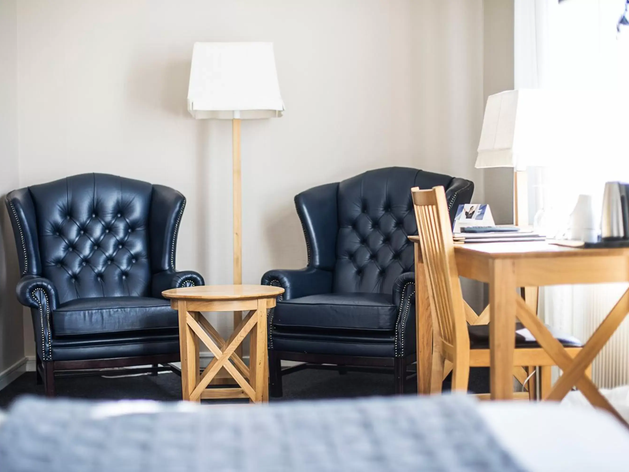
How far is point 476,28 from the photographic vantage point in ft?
13.5

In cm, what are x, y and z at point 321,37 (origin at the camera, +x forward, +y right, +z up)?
(412, 4, 124)

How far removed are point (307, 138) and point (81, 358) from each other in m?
1.88

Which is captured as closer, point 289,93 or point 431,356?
point 431,356

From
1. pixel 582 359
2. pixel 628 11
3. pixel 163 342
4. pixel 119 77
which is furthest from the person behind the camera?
pixel 119 77

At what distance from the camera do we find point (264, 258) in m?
4.16

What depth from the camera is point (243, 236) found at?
4138mm

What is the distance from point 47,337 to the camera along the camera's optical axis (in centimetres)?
309

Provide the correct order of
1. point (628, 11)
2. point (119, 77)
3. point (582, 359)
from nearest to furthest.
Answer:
1. point (582, 359)
2. point (628, 11)
3. point (119, 77)

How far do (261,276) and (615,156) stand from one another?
7.31ft

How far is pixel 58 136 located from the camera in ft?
13.3

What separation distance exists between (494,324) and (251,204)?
239 centimetres

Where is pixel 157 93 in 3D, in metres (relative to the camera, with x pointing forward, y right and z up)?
(4.07, -0.97, 0.88)

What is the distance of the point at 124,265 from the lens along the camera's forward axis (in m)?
3.73

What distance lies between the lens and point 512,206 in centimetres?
378

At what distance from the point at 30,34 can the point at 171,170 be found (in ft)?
3.93

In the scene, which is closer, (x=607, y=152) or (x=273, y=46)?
(x=607, y=152)

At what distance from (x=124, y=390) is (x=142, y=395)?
0.53 feet

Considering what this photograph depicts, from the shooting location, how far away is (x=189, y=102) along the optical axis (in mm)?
3528

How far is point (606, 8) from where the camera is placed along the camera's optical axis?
273cm

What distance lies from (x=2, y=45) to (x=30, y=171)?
0.75 metres

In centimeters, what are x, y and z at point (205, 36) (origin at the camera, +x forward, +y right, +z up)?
(409, -67, 124)

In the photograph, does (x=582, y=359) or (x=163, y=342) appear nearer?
(x=582, y=359)
